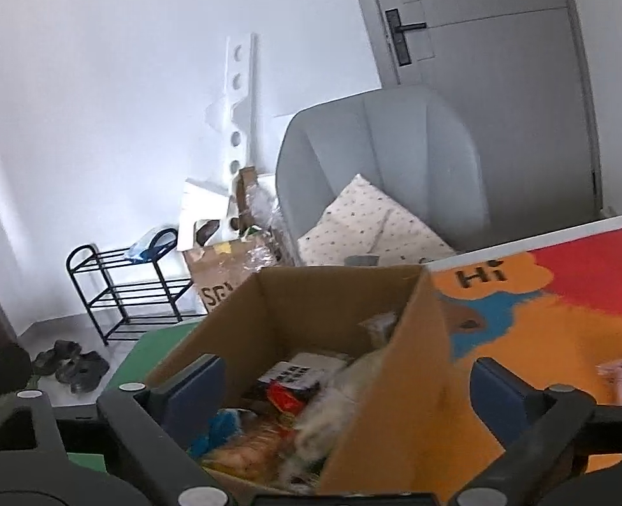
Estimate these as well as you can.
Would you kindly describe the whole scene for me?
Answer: An open cardboard box filled with assorted packaged items sits on a brightly coloured surface in front of the gripper. Behind it are a grey chair with a cushion on it, a closed grey door and a cluttered pile of boxes and packaging. On the left, a black metal rack stands by a white wall with some dark shoes on the floor nearby.
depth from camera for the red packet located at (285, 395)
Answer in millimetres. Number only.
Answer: 326
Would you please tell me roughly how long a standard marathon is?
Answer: A standard marathon is about 42.2 kilometres long.
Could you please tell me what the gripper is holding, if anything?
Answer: Nothing
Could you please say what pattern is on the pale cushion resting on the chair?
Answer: Small dark spots
